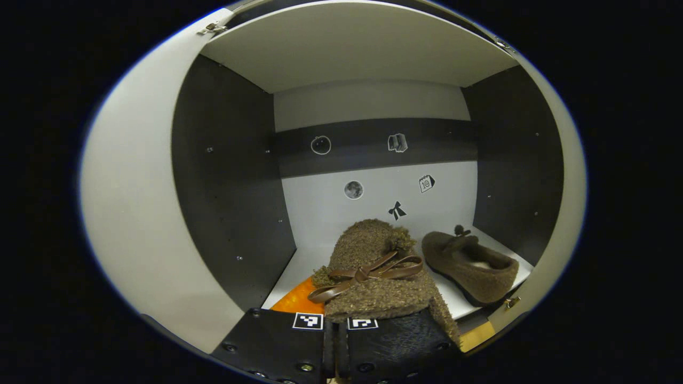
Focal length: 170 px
What is the direct line distance between the white shelf @ [306, 261] and the point at [461, 232] in centimeters? Digits only.
Answer:
31.2
What's the depth to the white shelf @ [306, 261] in centimeters? Digits only.
Answer:
33.9
what is distance of the point at [324, 237] to the camera
Report lengths in centimeters. Digits only.
Answer:
36.5
How far is the point at [461, 232] from where the picture was taken in centimeters? Digits only.
Answer:
22.3
Is distance camera to the point at [307, 214] smaller than 50cm? True or false?
Answer:
true
From the camera's point of view, is the point at [235, 225] or the point at [289, 135] farther away?
Answer:
point at [289, 135]
Camera distance of the point at [331, 90] in centimeters? Digits only.
Answer:
28.6
What's the length of the vector from the point at [289, 135] to the point at [267, 190] in centimeters? Digits only.
Answer:
12.9
